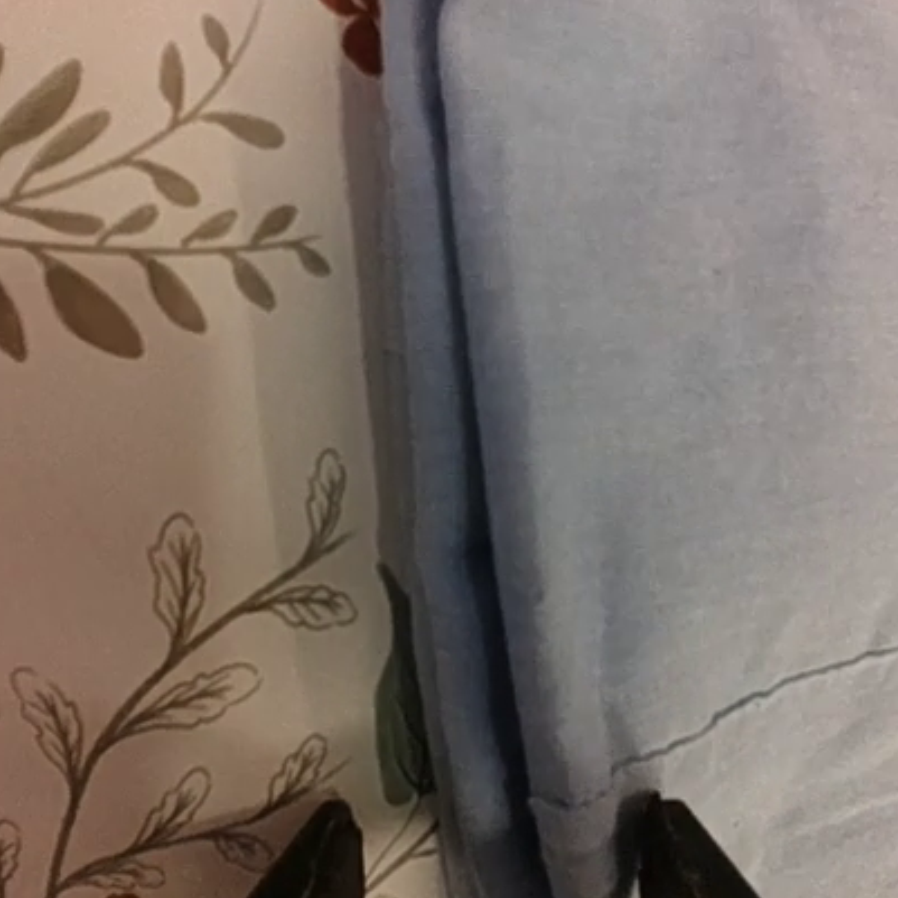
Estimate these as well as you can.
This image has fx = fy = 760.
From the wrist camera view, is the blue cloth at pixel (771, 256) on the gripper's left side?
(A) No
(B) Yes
(A)
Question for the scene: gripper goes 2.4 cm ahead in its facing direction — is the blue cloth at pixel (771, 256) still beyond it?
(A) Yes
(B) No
(A)
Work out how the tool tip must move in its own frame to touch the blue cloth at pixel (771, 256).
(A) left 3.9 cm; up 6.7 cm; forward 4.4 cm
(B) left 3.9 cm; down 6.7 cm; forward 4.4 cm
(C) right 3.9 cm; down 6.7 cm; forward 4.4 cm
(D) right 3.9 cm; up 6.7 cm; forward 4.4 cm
(D)
